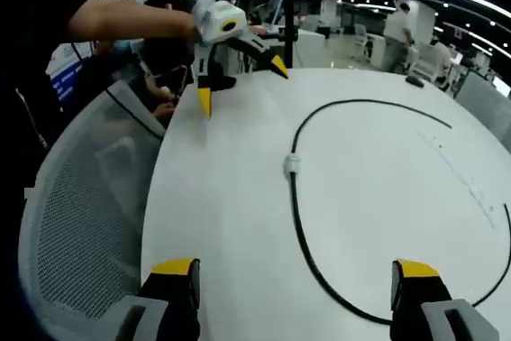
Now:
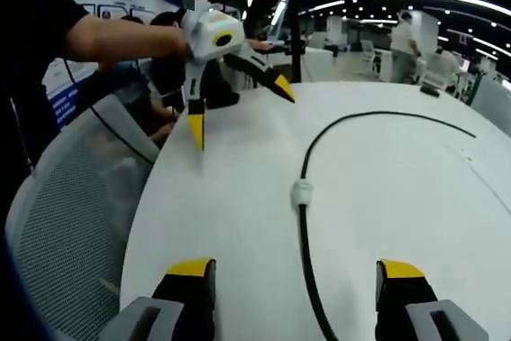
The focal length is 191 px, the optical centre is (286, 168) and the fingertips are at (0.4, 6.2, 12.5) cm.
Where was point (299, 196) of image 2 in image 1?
[290, 166]
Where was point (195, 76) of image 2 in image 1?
[202, 56]
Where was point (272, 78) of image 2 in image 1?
[269, 58]
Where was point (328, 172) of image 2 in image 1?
[314, 149]
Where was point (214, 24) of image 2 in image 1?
[222, 13]
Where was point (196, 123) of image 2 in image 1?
[205, 95]
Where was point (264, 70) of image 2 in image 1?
[262, 51]
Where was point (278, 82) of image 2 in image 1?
[274, 61]
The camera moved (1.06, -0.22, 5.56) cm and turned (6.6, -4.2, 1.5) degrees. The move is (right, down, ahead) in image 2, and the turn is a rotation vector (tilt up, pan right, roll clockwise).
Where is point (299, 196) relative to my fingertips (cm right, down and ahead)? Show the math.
Same point in image 1: (290, 166)
Lens distortion: small
Without the rotation = (290, 166) rotated by (-6.6, 4.2, -1.5) degrees = (304, 188)
Shift in y = 188 - 196 = -8 px, too small to triangulate
Depth ≈ 21.5 cm
Right of the camera = (x - centre x) * depth / focal length = (299 - 286) * 21.5 / 191 = 1.5 cm
Down from the camera = (y - centre y) * depth / focal length = (196 - 168) * 21.5 / 191 = 3.2 cm
Offset = (right, down, depth) - fingertips = (1.5, 3.2, 21.5) - (0.4, 6.2, 12.5) = (1.1, -3.0, 9.0) cm
If I closed now, would that point be between the fingertips? no
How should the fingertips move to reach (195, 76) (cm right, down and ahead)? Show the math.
Same point in image 1: (202, 56)
Lens distortion: large, but it mostly cancels out here
Without the rotation = (202, 56) rotated by (-6.6, 4.2, -1.5) degrees = (220, 88)
Shift in x = 220 - 195 = 25 px
Pixels from centre = 220 - 286 = -66 px
Depth = (focal length * move right - pixels from centre * move ahead) / shift = (191 * 1.06 - (-66) * 5.56) / 25 = (202.46 - (-366.96)) / 25 = 569.42 / 25 = 22.8 cm
Right of the camera ≈ -13.2 cm
Down from the camera ≈ -13.3 cm
Offset = (right, down, depth) - fingertips = (-13.2, -13.3, 22.8) - (0.4, 6.2, 12.5) = (-13.6, -19.5, 10.3) cm
If I closed now, would that point be between the fingertips? no
